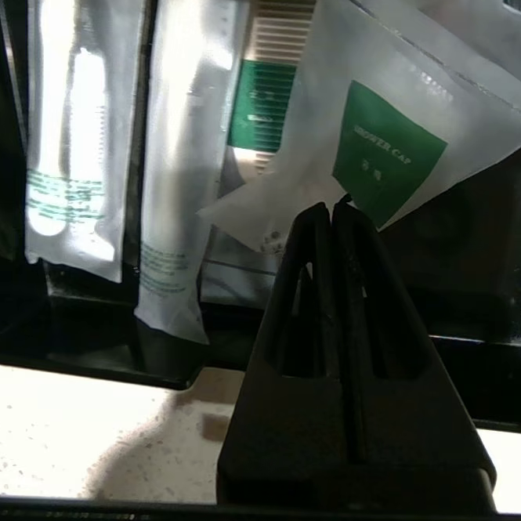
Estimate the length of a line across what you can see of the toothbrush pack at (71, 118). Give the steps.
Real size: about 3.4 cm
Edges: (30, 118), (134, 120)
Size in the image = sqrt((134 - 30)^2 + (120 - 118)^2) = 104 px
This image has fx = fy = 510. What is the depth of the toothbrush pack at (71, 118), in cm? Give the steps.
Distance from the camera = focal length * real size / size in the image = 510 * 3.4 / 104 = 16.7 cm
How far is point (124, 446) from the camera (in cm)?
24.5
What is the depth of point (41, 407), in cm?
24.5
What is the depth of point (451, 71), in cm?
13.5
